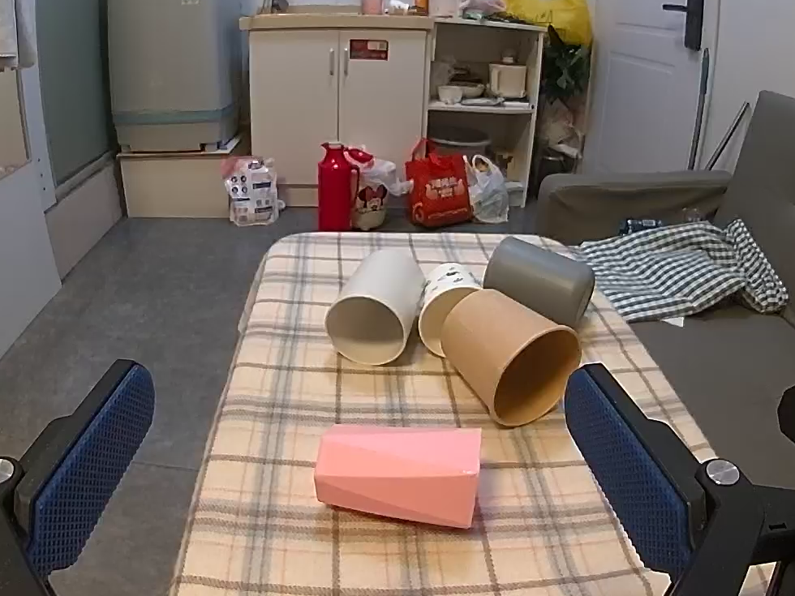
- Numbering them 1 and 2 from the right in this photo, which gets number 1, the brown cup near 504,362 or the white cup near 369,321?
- The brown cup.
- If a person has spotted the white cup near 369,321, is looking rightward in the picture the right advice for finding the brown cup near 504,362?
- Yes.
